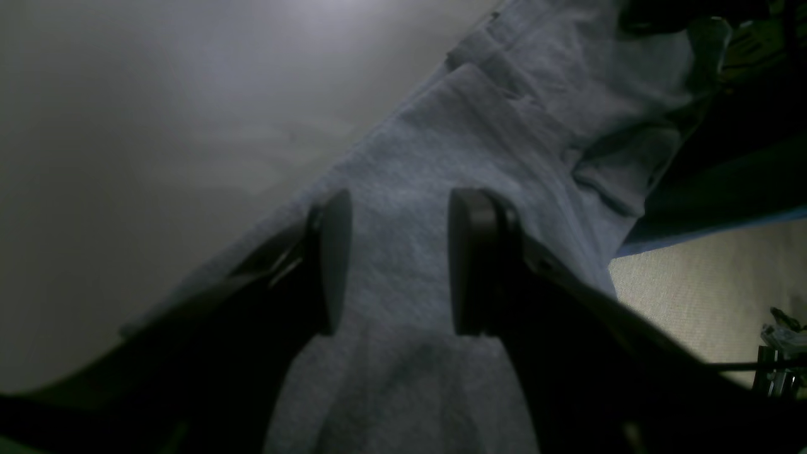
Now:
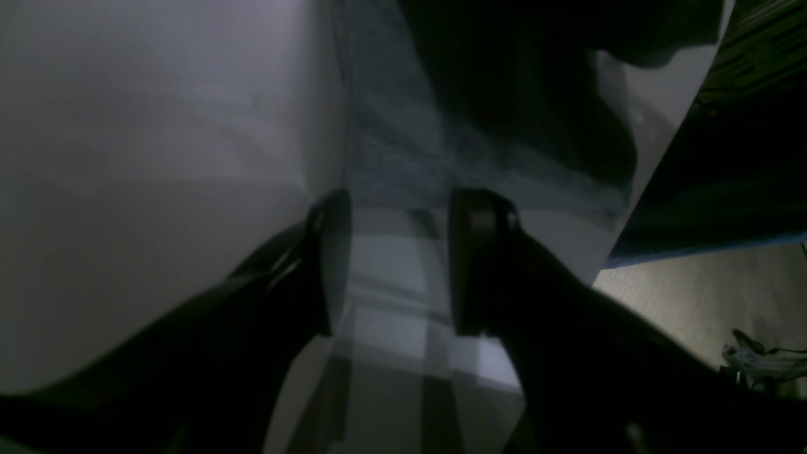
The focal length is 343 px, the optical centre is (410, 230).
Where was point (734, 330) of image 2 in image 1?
[772, 309]
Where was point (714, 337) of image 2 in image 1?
[752, 317]
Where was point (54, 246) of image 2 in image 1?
[163, 263]
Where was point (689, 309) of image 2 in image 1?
[723, 290]
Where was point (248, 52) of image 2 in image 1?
[287, 102]
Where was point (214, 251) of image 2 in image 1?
hidden
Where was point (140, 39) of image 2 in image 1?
[208, 102]
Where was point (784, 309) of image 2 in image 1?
out of view
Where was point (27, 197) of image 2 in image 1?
[142, 229]
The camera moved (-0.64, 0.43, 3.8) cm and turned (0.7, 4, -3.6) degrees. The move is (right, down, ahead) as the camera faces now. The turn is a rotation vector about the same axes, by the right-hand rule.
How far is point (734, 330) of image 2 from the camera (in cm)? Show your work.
Match in image 1: (772, 309)
Lens distortion: too large to triangulate
Depth by eye: about 140.0 cm
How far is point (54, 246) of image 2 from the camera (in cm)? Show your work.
Match in image 1: (163, 263)
Lens distortion: small
Corrected for the turn = (163, 263) rotated by (-0.7, -4, 3.6) degrees = (123, 252)
Shift in x = 123 - 54 = 69 px
Pixels from centre = 123 - 410 = -287 px
Depth = (focal length * move right - pixels from centre * move ahead) / shift = (343 * (-0.64) - (-287) * 3.8) / 69 = (-219.52 - (-1090.6)) / 69 = 871.08 / 69 = 12.6 cm
